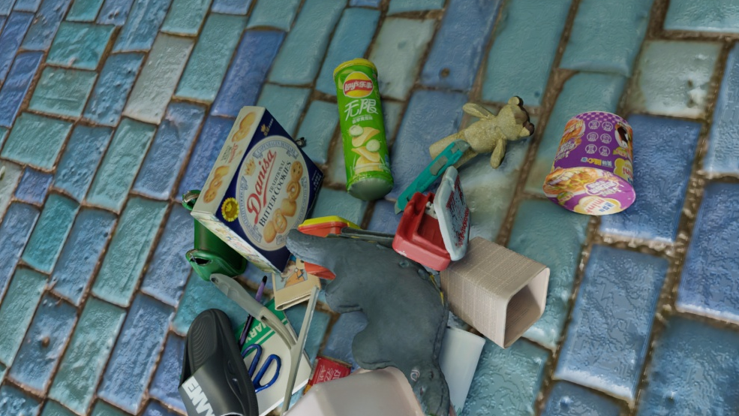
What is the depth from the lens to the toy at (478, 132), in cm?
97.3
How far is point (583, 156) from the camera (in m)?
0.819
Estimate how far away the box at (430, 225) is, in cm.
87.9
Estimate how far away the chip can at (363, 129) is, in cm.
105.4
